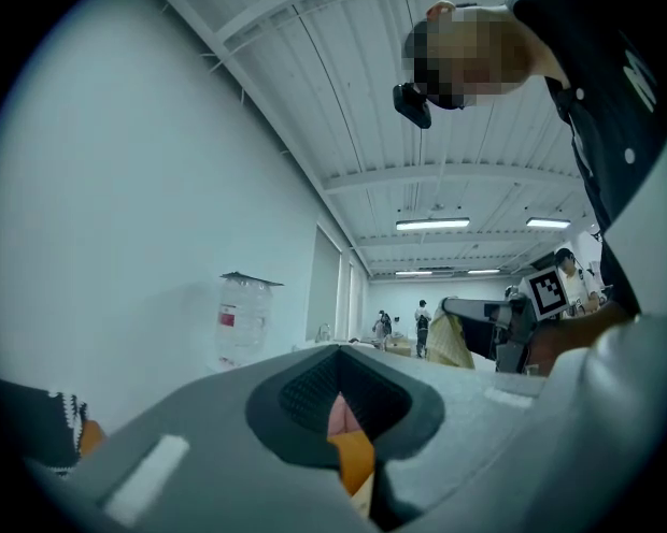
Question: What's the depth to the spot at (314, 177) (metres)? A rough figure will do.
Answer: 1.7 meters, roughly.

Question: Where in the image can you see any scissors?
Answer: I can't find the scissors in this picture.

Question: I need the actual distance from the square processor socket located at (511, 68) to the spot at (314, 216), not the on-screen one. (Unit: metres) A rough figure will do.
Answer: I don't see the square processor socket anywhere in the frame.

